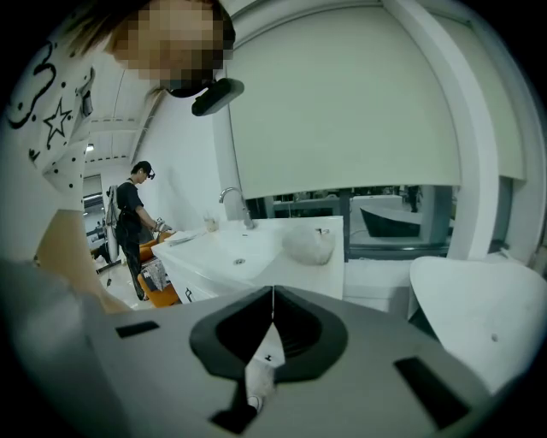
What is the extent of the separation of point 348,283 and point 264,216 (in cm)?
95.3

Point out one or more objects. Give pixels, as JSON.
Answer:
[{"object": "person", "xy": [132, 215]}]

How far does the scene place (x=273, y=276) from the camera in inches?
12.30

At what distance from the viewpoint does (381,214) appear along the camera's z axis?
1.12 meters

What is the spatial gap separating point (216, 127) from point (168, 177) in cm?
95.9

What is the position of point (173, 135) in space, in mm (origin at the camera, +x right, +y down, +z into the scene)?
(-1082, -905, 1032)

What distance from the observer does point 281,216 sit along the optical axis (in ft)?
5.14

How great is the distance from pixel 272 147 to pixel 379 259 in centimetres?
109.5

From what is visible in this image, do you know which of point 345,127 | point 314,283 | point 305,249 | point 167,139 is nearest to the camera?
point 314,283

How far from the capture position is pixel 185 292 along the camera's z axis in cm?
55.1

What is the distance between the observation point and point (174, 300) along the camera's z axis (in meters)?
0.83

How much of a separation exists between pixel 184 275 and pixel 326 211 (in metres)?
1.30

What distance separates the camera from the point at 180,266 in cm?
37.7

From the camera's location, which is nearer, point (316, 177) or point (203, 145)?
point (316, 177)

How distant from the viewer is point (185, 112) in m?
0.87

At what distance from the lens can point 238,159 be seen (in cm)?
96.2

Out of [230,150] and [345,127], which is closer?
[345,127]

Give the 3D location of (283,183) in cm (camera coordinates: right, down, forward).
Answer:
(5.9, -24.5, 85.3)
